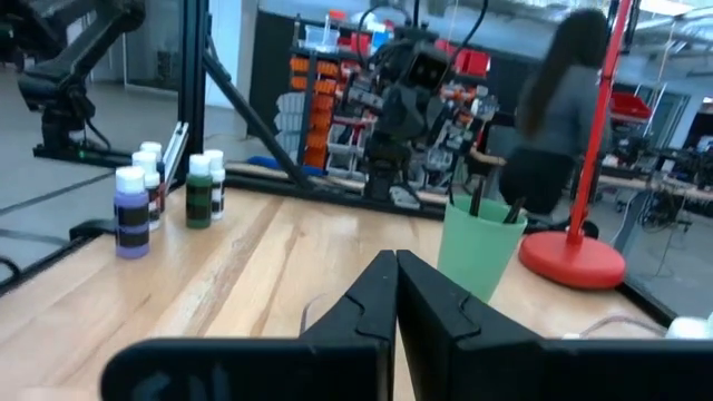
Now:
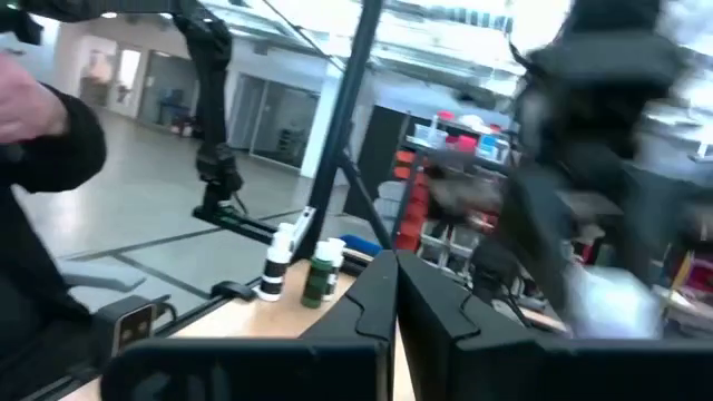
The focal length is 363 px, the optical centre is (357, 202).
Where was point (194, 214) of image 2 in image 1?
[37, 154]
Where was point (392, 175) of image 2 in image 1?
[290, 87]
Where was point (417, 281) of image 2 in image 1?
on the gripper
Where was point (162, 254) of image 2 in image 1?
[38, 215]
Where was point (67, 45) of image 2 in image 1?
out of view
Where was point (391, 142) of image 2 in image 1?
[285, 51]
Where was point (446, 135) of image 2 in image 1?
[338, 36]
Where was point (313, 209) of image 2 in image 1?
[186, 125]
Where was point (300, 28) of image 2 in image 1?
out of view
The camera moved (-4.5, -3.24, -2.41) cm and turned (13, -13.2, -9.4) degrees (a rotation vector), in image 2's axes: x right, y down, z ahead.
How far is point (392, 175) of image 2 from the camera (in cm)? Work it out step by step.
In image 1: (290, 87)
Lens distortion: small
Corrected for the turn = (290, 87) rotated by (-13, 13.2, 9.4) degrees = (387, 172)
Disparity in x = 387 − 392 = -5 px, too small to triangulate
Depth ≈ 280.5 cm
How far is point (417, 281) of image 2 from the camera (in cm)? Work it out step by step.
In image 1: it moves with the camera, so can't triangulate
Depth ≈ 8.2 cm
